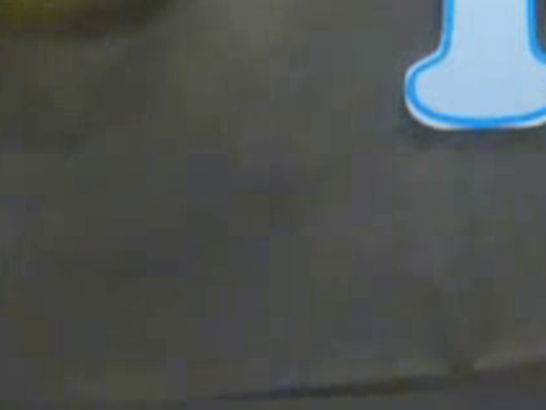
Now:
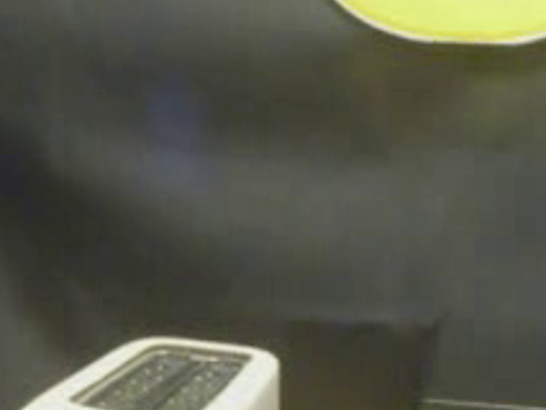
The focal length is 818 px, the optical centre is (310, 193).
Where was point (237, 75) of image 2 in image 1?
out of view
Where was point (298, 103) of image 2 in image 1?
out of view
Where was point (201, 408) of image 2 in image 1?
out of view
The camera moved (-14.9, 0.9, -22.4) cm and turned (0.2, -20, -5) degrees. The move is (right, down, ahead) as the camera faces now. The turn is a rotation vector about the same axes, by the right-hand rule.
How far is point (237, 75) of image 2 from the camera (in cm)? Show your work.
Match in image 1: out of view, so can't triangulate
Estimated depth ≈ 78.6 cm
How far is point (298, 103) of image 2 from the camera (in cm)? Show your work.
Match in image 1: out of view, so can't triangulate
Estimated depth ≈ 77.8 cm
